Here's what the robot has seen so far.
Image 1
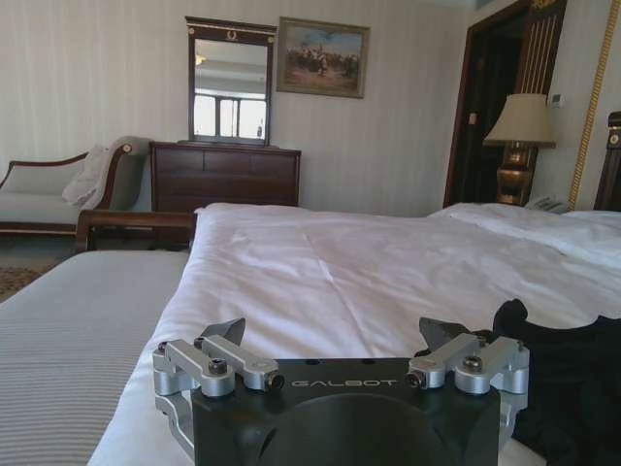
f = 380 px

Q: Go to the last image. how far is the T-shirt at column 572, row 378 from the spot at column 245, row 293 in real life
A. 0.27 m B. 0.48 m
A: B
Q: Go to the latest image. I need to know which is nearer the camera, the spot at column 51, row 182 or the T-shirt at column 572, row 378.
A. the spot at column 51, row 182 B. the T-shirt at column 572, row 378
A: B
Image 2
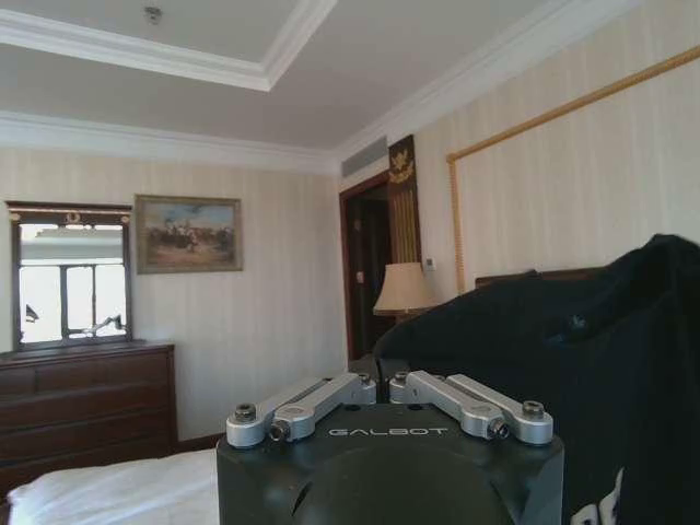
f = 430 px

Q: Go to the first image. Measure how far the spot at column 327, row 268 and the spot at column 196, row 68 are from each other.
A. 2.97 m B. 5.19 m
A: A
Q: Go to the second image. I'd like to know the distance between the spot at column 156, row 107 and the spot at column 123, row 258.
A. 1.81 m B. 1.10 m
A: B
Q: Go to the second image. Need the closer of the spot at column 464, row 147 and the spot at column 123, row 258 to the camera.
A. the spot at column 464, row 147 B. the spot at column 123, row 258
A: A
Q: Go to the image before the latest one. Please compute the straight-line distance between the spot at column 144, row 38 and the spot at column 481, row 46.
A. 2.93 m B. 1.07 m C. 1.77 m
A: A
